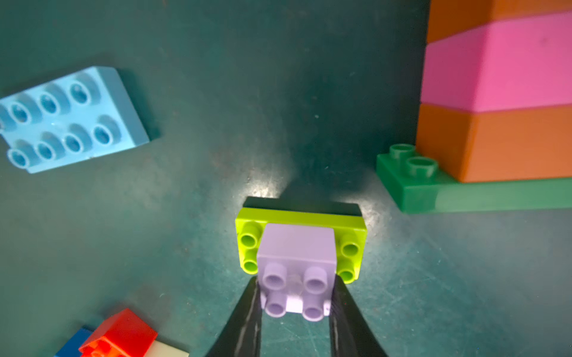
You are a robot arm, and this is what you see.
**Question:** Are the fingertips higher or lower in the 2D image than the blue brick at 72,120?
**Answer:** Lower

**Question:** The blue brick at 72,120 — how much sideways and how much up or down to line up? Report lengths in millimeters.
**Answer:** Left: 94 millimetres and up: 69 millimetres

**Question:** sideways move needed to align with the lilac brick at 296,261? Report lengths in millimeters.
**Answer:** Right: 2 millimetres

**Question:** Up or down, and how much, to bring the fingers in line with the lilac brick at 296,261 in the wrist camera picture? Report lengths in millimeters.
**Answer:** Up: 24 millimetres

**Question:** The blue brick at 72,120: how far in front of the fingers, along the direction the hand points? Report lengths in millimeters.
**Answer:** 23 millimetres

